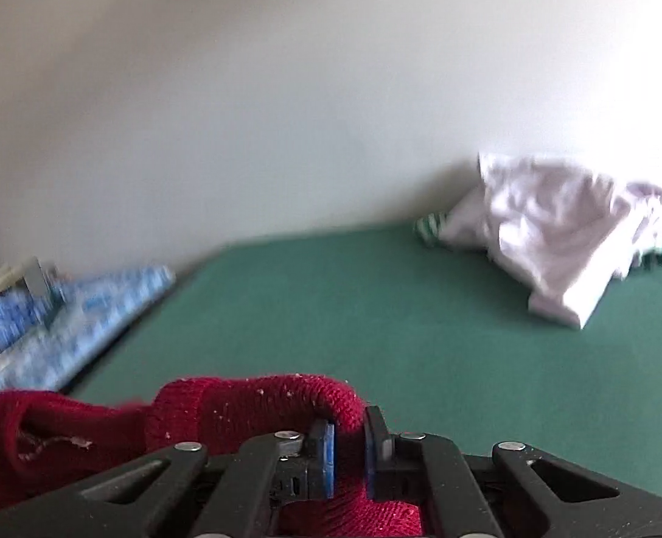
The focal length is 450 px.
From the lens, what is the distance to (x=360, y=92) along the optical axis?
0.656m

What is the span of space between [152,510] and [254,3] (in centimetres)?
74.5

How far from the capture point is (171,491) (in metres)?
0.069

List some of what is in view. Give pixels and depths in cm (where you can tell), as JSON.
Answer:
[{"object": "green-covered counter", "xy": [407, 333], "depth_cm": 46.3}, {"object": "dark red knitted garment", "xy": [248, 412]}]

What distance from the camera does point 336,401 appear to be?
0.126 metres

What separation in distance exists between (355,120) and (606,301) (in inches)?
17.72

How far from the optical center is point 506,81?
1.904 feet

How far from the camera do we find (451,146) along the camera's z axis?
0.649 metres

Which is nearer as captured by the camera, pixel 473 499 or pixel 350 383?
pixel 473 499

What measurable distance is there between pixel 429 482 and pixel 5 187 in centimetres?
129.9

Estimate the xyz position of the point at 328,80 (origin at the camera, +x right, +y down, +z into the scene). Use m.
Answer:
(-0.007, -0.295, 0.662)

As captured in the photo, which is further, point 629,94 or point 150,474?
point 629,94

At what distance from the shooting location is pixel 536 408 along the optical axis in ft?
1.050

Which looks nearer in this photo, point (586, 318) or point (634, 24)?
point (586, 318)

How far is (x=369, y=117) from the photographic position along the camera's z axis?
67.0cm

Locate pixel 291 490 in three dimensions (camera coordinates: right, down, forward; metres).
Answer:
(-0.009, 0.048, 0.091)

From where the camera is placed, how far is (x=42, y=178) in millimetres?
919

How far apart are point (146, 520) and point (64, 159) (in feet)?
3.417
